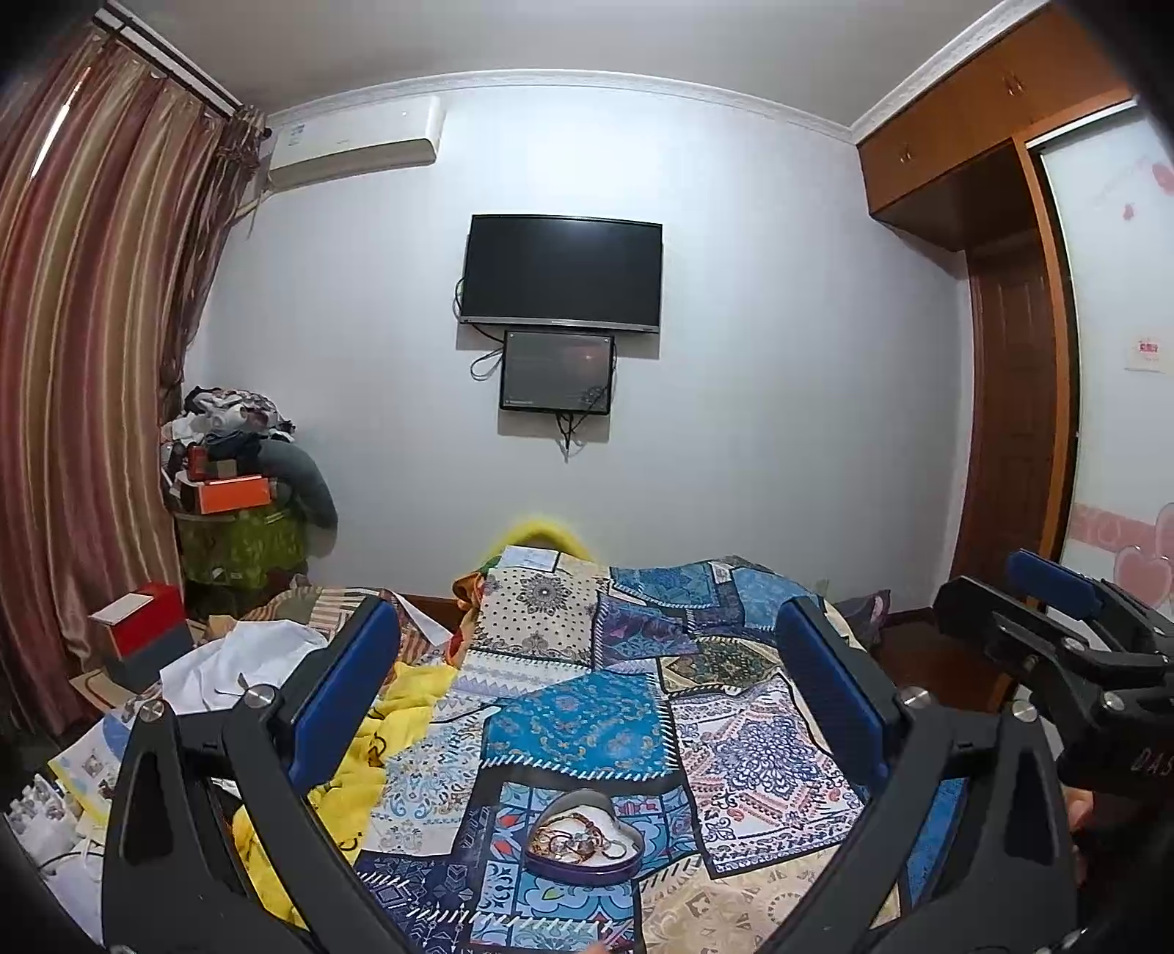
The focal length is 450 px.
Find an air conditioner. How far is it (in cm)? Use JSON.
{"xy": [356, 144], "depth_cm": 135.6}
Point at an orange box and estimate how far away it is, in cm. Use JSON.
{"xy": [232, 496], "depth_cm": 116.5}
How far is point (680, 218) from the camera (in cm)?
159.7
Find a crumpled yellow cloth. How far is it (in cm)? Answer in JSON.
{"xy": [397, 720], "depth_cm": 51.5}
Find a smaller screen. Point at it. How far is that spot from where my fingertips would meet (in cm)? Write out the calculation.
Where the fingertips would meet: pixel (587, 591), depth ~ 13.1 cm
Smaller screen: pixel (558, 371), depth ~ 158.1 cm
Ahead = object depth - fingertip depth = 158.1 - 13.1 = 145.0 cm
Right of the fingertips ~ -10.4 cm
Down from the fingertips ~ -39.9 cm
Total distance = sqrt(ahead**2 + right**2 + down**2) = sqrt(145.0**2 + (-10.4)**2 + (-39.9)**2) = 150.7 cm
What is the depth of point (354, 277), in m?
1.564
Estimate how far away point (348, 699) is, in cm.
8.5
